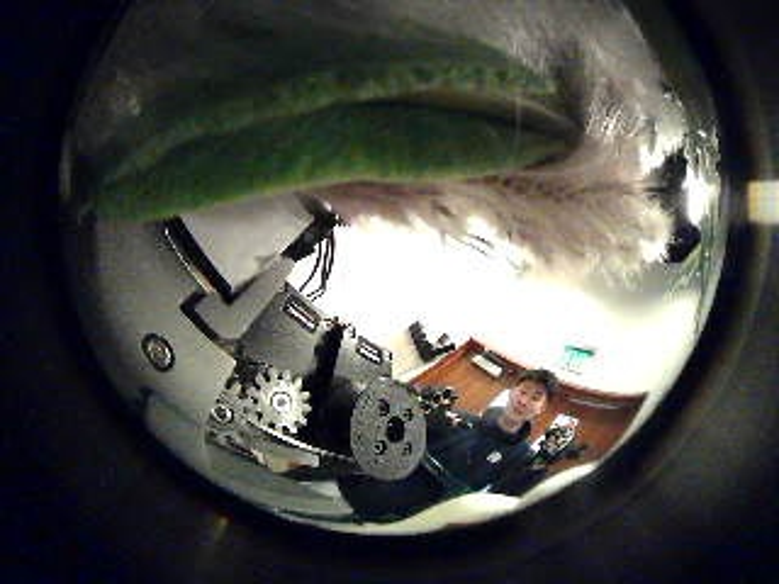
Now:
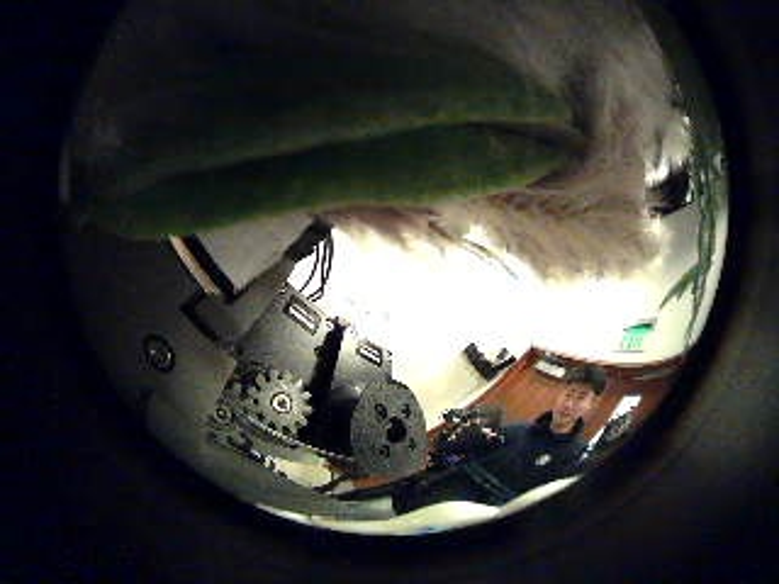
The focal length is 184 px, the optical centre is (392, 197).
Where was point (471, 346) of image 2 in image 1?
[415, 325]
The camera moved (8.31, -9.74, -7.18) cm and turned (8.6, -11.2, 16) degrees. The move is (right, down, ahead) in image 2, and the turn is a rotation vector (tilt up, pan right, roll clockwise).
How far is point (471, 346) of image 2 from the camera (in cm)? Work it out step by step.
Same point in image 1: (415, 325)
Lens distortion: too large to triangulate
Estimated depth ≈ 96.7 cm
